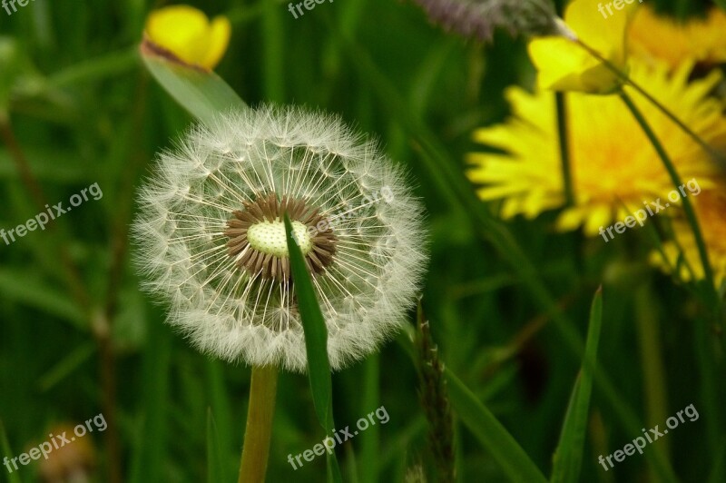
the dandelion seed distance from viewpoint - 20.7 centimeters
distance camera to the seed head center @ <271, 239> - 20.5 centimeters
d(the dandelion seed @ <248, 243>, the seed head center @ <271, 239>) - 0.4 centimeters
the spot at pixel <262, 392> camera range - 19.7 centimeters
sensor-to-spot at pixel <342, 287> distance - 22.1 centimeters
